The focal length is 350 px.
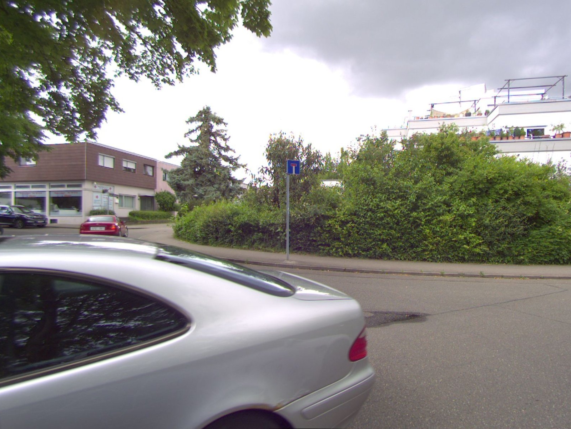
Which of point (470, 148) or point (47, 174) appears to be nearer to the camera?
point (470, 148)

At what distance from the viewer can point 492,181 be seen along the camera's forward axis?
36.3 ft

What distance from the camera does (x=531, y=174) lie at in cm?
1161

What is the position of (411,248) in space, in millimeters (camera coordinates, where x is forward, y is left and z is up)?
(11077, -4068, -1069)

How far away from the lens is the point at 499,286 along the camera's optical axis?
24.3 feet

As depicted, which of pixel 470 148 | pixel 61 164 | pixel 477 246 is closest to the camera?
pixel 477 246

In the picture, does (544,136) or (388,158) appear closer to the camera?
(388,158)

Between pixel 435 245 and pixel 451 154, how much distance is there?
3.19m

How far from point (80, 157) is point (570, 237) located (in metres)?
34.6

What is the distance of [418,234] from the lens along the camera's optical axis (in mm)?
11013

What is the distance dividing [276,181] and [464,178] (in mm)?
7246

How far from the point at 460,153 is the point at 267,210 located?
26.6ft

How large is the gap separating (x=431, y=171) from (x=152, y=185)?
3504 centimetres

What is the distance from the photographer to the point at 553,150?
17.7 meters

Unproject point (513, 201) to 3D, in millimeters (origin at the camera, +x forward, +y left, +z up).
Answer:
(10744, -7272, 394)

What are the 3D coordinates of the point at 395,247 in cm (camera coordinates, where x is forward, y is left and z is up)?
(1117, -356, -101)

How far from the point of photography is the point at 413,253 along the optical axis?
36.1 feet

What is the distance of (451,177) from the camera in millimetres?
11261

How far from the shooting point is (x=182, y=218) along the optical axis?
1728 cm

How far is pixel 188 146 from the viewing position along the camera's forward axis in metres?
23.5

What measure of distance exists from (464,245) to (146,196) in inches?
1431

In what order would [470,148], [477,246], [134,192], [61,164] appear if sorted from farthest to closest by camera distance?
[134,192], [61,164], [470,148], [477,246]

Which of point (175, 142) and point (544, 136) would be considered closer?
point (544, 136)
